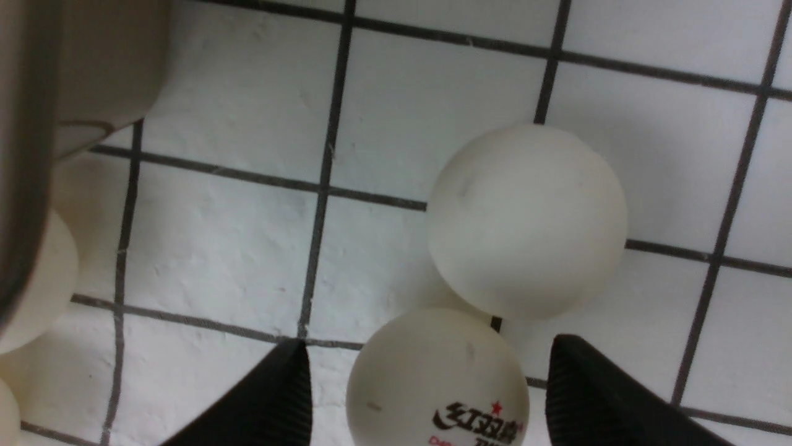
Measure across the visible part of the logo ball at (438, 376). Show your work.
Physical span ~ 3.7 cm
Edges: (349, 376), (524, 376)
Span in the image = 524 - 349 = 175 px
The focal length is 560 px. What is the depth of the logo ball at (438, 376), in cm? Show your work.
Depth = focal length * physical span / span in the image = 560 * 3.7 / 175 = 11.8 cm
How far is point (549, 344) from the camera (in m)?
0.143
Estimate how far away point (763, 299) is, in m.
0.138
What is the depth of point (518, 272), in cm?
10.5
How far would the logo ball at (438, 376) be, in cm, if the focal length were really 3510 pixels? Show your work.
Depth = focal length * physical span / span in the image = 3510 * 3.7 / 175 = 74.2 cm
